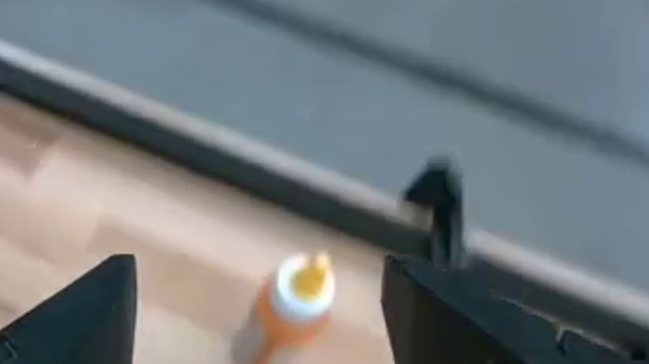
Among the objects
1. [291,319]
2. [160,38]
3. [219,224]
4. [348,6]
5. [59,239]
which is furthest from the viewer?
[348,6]

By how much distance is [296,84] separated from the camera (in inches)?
64.62

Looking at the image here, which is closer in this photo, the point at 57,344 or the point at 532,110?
the point at 57,344

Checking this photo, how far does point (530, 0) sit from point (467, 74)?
455mm

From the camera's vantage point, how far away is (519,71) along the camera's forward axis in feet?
6.206

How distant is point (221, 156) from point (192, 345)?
0.422 feet

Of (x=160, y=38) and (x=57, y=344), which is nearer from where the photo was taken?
(x=57, y=344)

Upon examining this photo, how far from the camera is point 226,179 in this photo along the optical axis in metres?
0.410

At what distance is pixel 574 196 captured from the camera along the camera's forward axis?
1677 mm

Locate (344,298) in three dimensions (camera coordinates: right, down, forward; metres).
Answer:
(0.011, 0.073, 0.395)

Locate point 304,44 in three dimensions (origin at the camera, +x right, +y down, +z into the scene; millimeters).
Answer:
(-61, -381, 1731)

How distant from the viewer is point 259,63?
1.647m

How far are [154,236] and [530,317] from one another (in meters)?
0.321

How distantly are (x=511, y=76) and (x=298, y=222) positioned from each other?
1589mm

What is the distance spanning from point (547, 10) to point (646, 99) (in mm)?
397

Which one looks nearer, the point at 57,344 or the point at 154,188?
the point at 57,344

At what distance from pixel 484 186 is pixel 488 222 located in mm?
104

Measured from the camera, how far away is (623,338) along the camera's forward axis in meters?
0.429

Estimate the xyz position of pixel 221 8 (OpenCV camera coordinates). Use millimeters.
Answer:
(-295, -492, 1728)

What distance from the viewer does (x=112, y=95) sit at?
41.9 cm

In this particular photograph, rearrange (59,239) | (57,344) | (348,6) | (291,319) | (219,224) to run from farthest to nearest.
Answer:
(348,6) → (219,224) → (59,239) → (291,319) → (57,344)

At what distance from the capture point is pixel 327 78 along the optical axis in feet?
5.506

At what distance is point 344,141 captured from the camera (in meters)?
1.576
